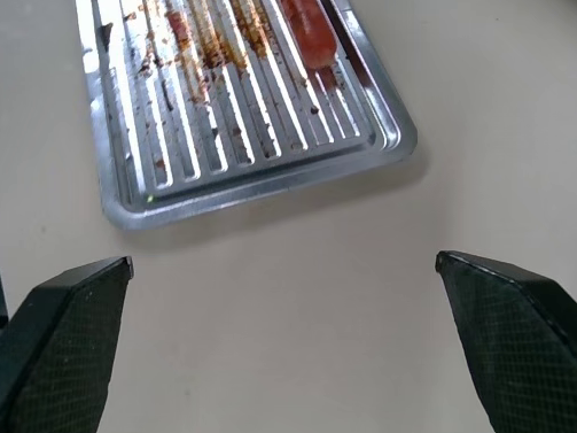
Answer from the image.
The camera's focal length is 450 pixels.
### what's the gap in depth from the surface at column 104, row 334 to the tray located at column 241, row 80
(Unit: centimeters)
15.3 centimetres.

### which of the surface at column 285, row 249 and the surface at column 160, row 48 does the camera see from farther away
The surface at column 160, row 48.

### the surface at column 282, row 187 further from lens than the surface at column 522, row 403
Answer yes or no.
Yes.

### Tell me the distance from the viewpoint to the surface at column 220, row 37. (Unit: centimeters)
24.6 centimetres.

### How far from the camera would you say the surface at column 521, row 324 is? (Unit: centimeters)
7.3 centimetres.

